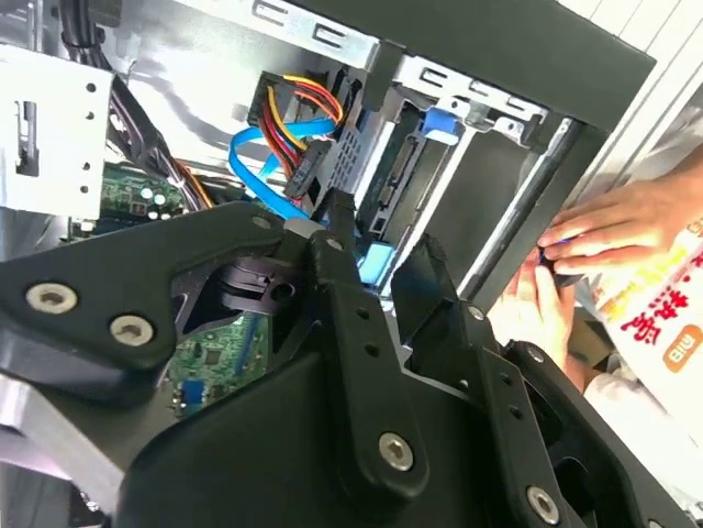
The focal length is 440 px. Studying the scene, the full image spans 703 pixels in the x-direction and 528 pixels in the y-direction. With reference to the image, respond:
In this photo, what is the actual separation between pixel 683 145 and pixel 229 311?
2.032 ft

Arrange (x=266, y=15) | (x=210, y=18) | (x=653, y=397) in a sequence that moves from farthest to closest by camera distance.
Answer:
(x=653, y=397) → (x=210, y=18) → (x=266, y=15)

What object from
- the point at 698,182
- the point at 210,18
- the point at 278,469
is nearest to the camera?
the point at 278,469

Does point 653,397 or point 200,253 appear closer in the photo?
point 200,253

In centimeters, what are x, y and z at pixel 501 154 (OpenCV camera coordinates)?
(9.1, -6.5, 26.1)

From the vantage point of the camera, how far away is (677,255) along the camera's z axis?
66.1cm

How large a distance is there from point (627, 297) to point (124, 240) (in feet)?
2.660

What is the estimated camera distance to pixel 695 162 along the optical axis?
48.0cm

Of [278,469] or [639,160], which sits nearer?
[278,469]

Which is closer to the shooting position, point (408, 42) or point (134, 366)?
point (134, 366)

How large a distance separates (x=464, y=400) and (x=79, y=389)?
7.0 cm

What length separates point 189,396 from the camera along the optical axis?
1.480ft

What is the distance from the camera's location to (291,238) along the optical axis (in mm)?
115

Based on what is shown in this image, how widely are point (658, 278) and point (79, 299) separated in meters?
0.812

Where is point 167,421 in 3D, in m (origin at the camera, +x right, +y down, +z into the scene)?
(-0.027, 0.024, 0.065)

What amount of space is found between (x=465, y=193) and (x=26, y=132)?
0.238 meters

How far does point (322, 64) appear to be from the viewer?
0.997 ft

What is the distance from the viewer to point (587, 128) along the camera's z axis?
0.208 meters

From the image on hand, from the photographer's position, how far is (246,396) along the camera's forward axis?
68mm

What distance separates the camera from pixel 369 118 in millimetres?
227

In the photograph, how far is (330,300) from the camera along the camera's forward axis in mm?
90

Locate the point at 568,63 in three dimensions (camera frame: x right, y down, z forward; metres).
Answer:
(0.094, -0.085, 0.186)
